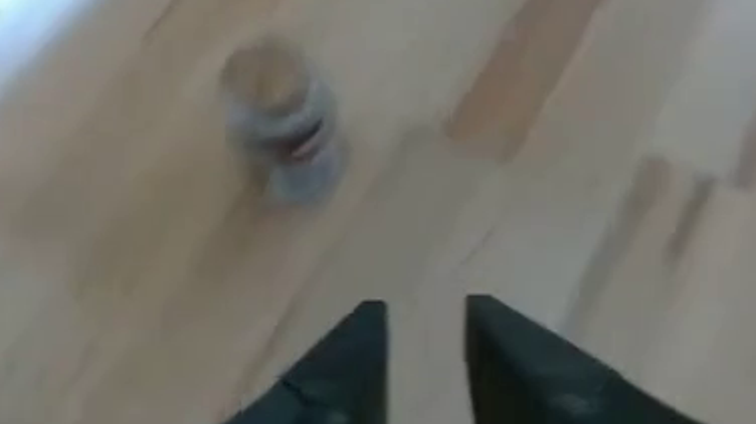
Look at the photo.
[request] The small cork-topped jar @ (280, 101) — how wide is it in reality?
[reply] 0.037 m
